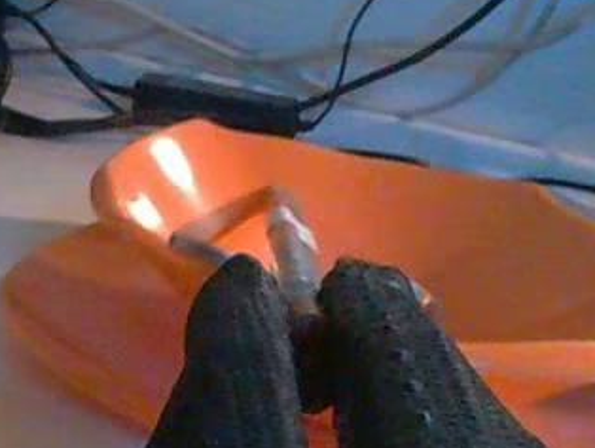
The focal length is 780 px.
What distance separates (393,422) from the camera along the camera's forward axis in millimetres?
70

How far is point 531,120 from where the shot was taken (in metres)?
0.63

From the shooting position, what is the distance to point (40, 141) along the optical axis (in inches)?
19.68

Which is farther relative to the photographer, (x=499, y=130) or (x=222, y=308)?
(x=499, y=130)

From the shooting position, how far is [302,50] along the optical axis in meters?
0.63

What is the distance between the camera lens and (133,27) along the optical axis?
64.8 centimetres

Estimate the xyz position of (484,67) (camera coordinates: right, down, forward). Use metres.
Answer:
(0.145, -0.122, 0.620)

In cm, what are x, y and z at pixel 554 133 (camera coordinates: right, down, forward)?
(20.2, -7.1, 62.7)

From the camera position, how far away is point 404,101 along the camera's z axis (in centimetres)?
64.2

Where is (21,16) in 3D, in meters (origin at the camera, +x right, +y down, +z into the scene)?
(-0.235, -0.176, 0.641)

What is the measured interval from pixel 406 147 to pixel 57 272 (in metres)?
0.41

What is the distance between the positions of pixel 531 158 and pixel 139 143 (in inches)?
16.71

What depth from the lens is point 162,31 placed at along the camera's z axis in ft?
2.12

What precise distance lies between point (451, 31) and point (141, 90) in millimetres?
245

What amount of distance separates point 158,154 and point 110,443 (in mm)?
111

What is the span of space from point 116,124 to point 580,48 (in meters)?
0.35

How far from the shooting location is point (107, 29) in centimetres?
65.3

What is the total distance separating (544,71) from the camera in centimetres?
61.4

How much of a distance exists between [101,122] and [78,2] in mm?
181
